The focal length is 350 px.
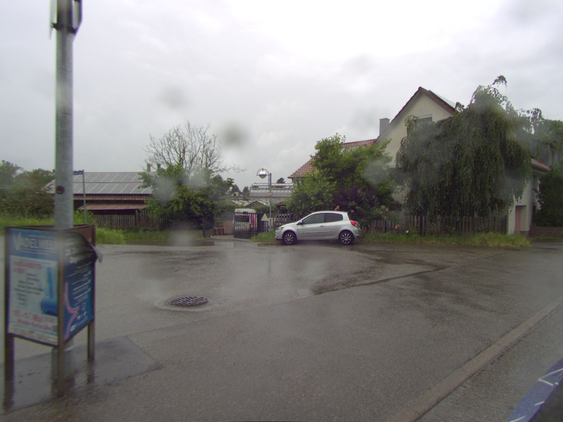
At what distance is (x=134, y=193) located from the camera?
24230 mm

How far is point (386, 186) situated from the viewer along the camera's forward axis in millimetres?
18434

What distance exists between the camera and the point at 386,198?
2102 centimetres

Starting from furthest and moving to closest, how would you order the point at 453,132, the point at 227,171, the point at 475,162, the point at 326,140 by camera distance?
the point at 227,171
the point at 326,140
the point at 453,132
the point at 475,162

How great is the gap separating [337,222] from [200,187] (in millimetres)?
8982

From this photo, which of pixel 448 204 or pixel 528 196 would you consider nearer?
pixel 448 204

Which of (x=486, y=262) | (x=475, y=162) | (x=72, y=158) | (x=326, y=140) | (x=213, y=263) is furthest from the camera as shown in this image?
(x=326, y=140)

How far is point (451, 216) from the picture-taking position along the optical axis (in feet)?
56.8

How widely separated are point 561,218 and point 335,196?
43.3ft

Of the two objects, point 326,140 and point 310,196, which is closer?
point 310,196

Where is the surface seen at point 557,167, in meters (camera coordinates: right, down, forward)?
(15.74, -2.38, 20.49)

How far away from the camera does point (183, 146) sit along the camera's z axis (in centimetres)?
2801

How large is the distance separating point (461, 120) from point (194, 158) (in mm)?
24031

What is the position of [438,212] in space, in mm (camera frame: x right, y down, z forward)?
(8130, 68, 18398)

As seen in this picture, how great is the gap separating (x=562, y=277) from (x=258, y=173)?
1346 centimetres

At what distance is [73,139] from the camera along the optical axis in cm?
293

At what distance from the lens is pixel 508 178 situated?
51.4 ft

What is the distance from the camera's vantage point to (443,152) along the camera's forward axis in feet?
54.8

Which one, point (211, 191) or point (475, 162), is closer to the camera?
point (475, 162)

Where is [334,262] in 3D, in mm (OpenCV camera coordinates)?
(1405, 1338, 9483)

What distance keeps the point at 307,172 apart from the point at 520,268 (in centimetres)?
1586

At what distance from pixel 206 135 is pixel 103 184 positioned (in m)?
10.5

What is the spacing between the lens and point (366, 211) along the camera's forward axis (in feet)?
58.3
